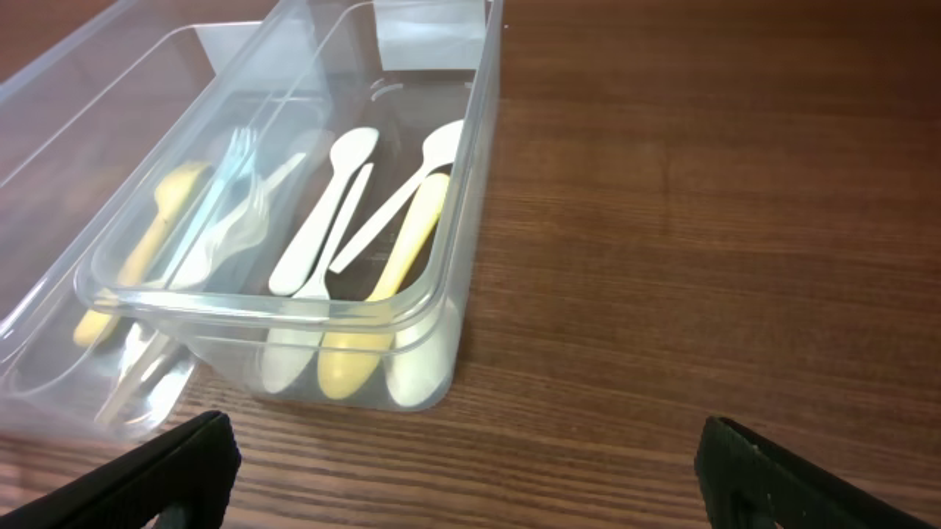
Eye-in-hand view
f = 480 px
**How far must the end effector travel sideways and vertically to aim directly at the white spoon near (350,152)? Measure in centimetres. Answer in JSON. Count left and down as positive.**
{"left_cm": 8.5, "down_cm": -0.1}

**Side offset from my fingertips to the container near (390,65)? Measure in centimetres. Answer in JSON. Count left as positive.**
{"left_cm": 6.8}

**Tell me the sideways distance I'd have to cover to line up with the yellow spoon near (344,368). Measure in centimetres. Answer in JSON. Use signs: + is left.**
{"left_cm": 4.7}

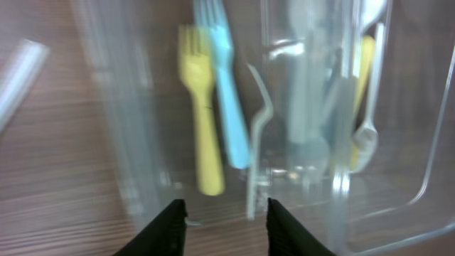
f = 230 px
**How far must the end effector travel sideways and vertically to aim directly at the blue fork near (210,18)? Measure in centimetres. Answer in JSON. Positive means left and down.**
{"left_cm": 1.4, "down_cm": -7.0}

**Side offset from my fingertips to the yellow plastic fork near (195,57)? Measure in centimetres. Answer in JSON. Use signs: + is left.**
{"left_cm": 2.5}

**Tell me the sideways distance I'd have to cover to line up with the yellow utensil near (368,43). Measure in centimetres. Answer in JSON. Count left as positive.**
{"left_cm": -14.0}

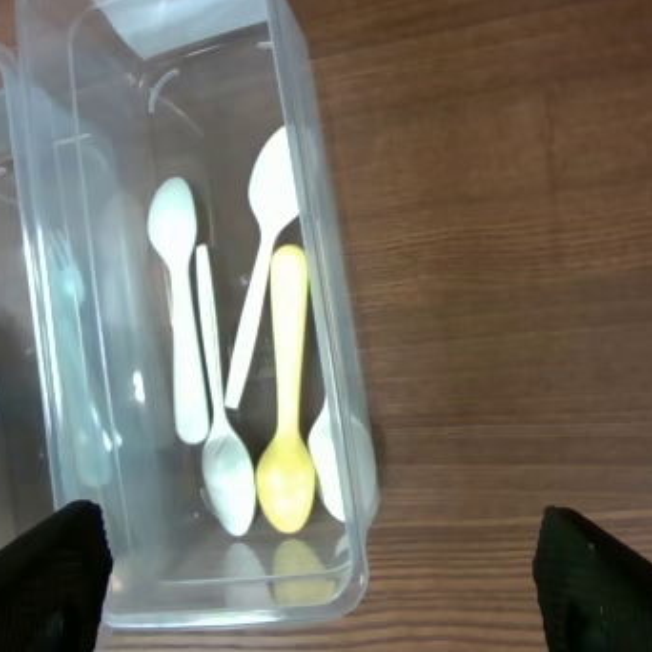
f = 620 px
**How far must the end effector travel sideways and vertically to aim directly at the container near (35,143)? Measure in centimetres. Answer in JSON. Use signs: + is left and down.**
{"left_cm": 14.4, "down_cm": -1.7}

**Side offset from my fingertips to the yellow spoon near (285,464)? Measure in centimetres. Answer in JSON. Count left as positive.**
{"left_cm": 2.1}

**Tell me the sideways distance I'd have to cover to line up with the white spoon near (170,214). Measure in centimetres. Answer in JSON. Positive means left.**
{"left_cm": 9.3}

